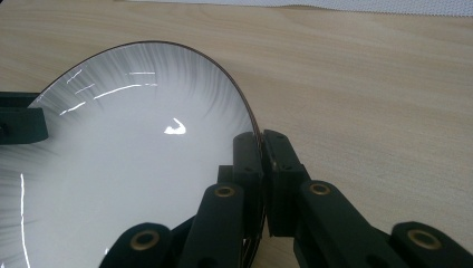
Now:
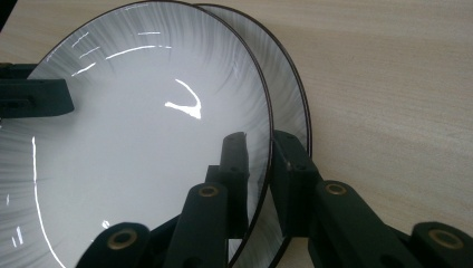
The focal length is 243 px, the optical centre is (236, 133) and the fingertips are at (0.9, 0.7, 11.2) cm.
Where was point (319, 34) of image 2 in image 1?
[277, 83]
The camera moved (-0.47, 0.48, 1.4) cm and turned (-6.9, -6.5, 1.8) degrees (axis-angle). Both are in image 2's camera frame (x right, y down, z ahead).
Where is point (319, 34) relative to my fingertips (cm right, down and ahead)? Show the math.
In image 1: (277, 83)
Lens distortion: small, but there's too little parallax to triangulate reliably
Estimated depth ~ 15.4 cm
Right of the camera = (x - centre x) * depth / focal length = (319 - 236) * 15.4 / 243 = 5.3 cm
Down from the camera = (y - centre y) * depth / focal length = (34 - 133) * 15.4 / 243 = -6.3 cm
From the fingertips = (right, down, depth) - fingertips = (5.3, -6.3, 15.4) - (0.9, 0.7, 11.2) = (4.4, -7.0, 4.2) cm
If I closed now, would that point be between the fingertips? no
